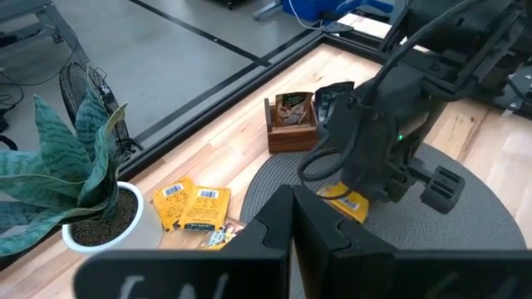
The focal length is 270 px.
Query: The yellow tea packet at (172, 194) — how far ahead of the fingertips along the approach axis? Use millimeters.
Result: About 267 mm along the axis.
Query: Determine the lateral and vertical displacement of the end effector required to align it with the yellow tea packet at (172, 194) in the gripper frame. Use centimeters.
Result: The gripper should go 16 cm left and 15 cm down.
